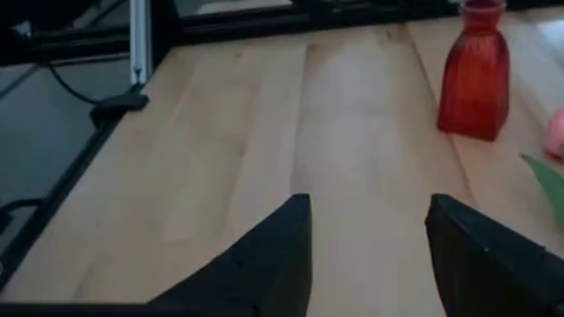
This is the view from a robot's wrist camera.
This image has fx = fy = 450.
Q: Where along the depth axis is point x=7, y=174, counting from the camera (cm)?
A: I'd estimate 196.7 cm.
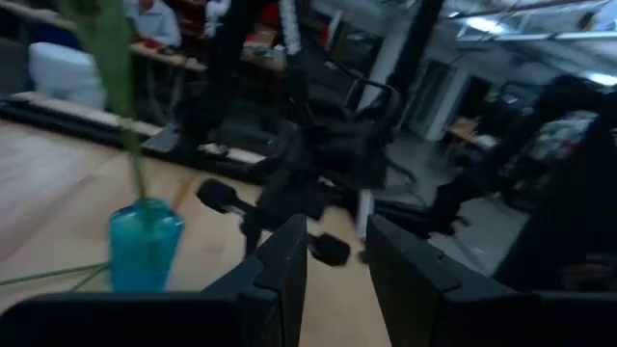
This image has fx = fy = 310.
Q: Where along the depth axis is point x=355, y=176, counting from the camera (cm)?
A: I'd estimate 32.6 cm.
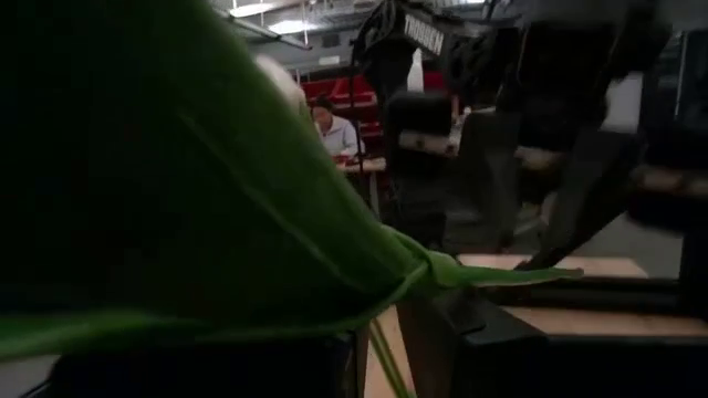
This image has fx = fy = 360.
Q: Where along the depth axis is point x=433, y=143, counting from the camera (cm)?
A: I'd estimate 22.2 cm.
